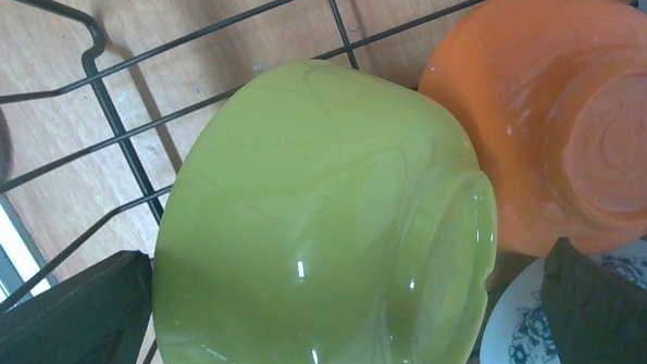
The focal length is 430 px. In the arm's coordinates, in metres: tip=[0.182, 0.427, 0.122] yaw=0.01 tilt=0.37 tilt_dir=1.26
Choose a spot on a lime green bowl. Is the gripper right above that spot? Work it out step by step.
Lime green bowl: pixel (316, 236)
Spot straight below the gripper: (347, 275)
Offset right in the picture ≈ -0.008 m
Offset up in the picture ≈ 0.014 m
Picture right, in the arm's axes = (cos(yaw), sin(yaw)) = (cos(0.01), sin(0.01)) = (1.000, 0.010)
Picture up, in the arm's axes = (-sin(yaw), cos(yaw)) = (-0.010, 1.000)
Move = offset right × picture right + offset up × picture up = -0.008 × (1.000, 0.010) + 0.014 × (-0.010, 1.000) = (-0.008, 0.014) m
Target = tip + move = (0.182, 0.427) + (-0.008, 0.014) = (0.174, 0.441) m
Length of the move = √((-0.008)² + 0.014²) = 0.016 m
Lined up (within 0.02 m)? 0.016 < 0.02, so yes
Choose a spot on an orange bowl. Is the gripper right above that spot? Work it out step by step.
Orange bowl: pixel (565, 122)
Spot straight below the gripper: (347, 275)
Offset right in the picture ≈ 0.074 m
Offset up in the picture ≈ 0.031 m
Picture right, in the arm's axes = (cos(yaw), sin(yaw)) = (cos(0.01), sin(0.01)) = (1.000, 0.010)
Picture up, in the arm's axes = (-sin(yaw), cos(yaw)) = (-0.010, 1.000)
Move = offset right × picture right + offset up × picture up = 0.074 × (1.000, 0.010) + 0.031 × (-0.010, 1.000) = (0.074, 0.032) m
Target = tip + move = (0.182, 0.427) + (0.074, 0.032) = (0.256, 0.459) m
Length of the move = √(0.074² + 0.032²) = 0.081 m
Lined up (within 0.02 m)? 0.081 ≥ 0.02, so no
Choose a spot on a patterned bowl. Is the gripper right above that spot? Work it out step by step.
Patterned bowl: pixel (511, 345)
Spot straight below the gripper: (347, 275)
Offset right in the picture ≈ 0.082 m
Offset up in the picture ≈ -0.072 m
Picture right, in the arm's axes = (cos(yaw), sin(yaw)) = (cos(0.01), sin(0.01)) = (1.000, 0.010)
Picture up, in the arm's axes = (-sin(yaw), cos(yaw)) = (-0.010, 1.000)
Move = offset right × picture right + offset up × picture up = 0.082 × (1.000, 0.010) + (-0.072) × (-0.010, 1.000) = (0.083, -0.071) m
Target = tip + move = (0.182, 0.427) + (0.083, -0.071) = (0.265, 0.356) m
Length of the move = √(0.083² + (-0.071)²) = 0.109 m
Lined up (within 0.02 m)? 0.109 ≥ 0.02, so no
